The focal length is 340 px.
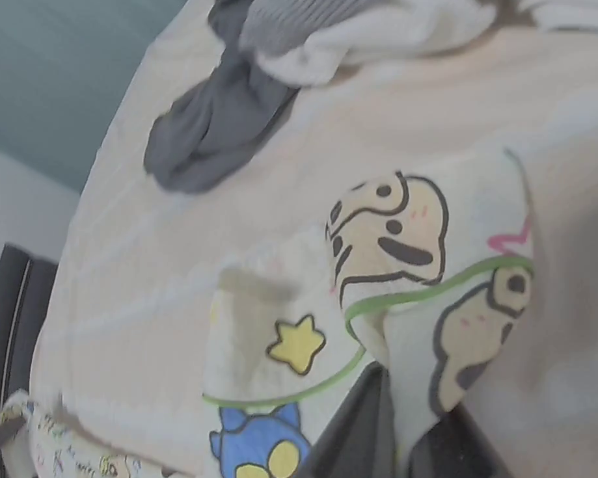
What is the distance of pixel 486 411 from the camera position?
77mm

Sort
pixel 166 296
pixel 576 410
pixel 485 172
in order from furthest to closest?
pixel 166 296 > pixel 485 172 > pixel 576 410

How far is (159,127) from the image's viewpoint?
0.235 meters

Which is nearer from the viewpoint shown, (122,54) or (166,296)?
(166,296)

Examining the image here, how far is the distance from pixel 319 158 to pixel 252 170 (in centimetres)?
5.5

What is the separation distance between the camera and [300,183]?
0.161 m

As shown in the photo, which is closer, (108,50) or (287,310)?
(287,310)

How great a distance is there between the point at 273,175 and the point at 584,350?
156 millimetres

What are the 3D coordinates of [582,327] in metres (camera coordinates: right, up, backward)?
(0.068, -0.025, -0.065)

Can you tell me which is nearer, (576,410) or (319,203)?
(576,410)

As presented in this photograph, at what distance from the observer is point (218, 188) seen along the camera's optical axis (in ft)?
0.721

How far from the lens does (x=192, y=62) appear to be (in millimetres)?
415

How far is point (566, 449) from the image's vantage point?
5.9 centimetres

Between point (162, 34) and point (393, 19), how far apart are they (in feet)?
3.462

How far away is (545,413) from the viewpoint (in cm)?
6.6

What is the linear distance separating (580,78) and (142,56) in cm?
165.5

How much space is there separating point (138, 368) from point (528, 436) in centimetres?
22.7

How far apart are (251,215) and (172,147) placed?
7.8 cm

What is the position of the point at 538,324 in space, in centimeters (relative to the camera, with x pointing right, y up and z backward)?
(6.0, -2.5, -7.3)

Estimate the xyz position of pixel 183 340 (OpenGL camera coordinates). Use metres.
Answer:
(-0.065, -0.056, -0.190)

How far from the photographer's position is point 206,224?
214 mm

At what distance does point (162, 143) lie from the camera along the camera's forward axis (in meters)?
0.223

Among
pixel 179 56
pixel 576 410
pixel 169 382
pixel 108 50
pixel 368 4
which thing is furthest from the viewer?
pixel 108 50
